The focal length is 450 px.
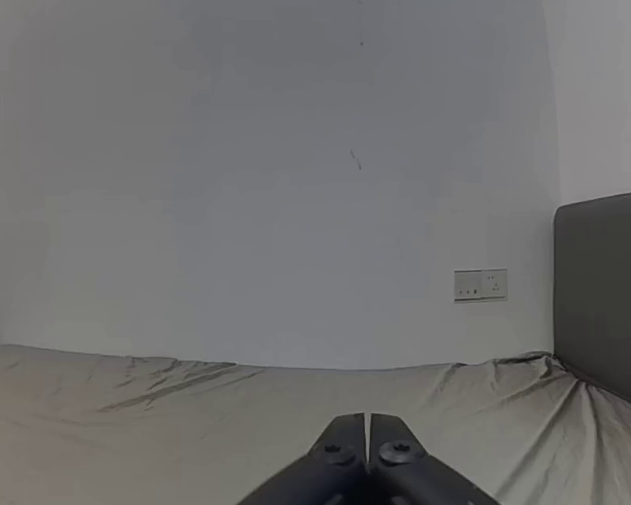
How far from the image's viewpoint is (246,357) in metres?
1.392

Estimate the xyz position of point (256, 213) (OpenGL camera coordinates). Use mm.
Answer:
(-185, 118, -1386)

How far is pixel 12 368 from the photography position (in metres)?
1.193

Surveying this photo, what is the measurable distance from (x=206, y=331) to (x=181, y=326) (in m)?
0.084

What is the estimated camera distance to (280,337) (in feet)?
4.544

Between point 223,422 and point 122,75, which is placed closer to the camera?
point 223,422

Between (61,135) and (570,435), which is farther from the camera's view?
(61,135)

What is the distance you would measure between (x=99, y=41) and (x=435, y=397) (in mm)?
1599

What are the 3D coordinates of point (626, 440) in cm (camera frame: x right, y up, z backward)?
(58.5, -37.8, -68.0)

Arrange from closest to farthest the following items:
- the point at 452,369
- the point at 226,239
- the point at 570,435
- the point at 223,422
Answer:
the point at 570,435
the point at 223,422
the point at 452,369
the point at 226,239

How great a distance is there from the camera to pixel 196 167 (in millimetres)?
1395

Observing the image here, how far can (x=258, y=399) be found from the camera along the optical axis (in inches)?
43.14

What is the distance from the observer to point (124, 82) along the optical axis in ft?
4.609

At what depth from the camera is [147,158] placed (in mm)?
1404

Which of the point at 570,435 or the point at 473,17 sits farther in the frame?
the point at 473,17

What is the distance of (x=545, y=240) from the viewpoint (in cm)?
133.0

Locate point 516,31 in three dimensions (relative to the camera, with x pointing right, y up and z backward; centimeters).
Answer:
(68.2, 76.6, -132.2)

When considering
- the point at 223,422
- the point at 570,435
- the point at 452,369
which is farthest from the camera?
the point at 452,369

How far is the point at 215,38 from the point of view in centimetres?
138.4

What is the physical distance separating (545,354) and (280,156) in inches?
42.04

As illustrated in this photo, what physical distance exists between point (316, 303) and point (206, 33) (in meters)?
0.966

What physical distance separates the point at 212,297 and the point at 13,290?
80.1 centimetres

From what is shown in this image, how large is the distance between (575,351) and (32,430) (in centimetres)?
139.4
